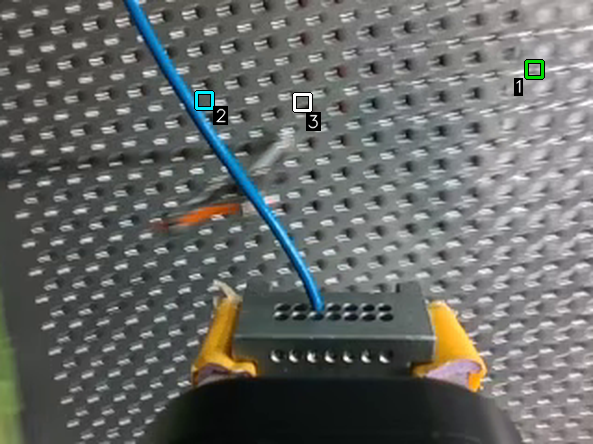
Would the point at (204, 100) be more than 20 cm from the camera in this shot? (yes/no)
yes

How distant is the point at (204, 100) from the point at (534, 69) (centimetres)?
19.1 cm

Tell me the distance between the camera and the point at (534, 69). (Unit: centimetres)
Depth: 31.4 cm.

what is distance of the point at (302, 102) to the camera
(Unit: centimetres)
That's 33.0 cm.

